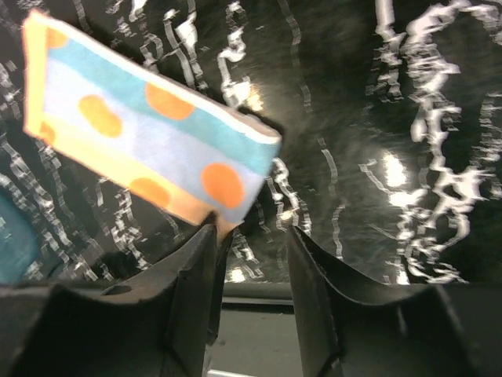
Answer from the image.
The left-right offset of the towel at (185, 152) with respect to the end effector is 6 centimeters left.
The towel at (185, 152) sits 28 centimeters from the camera.
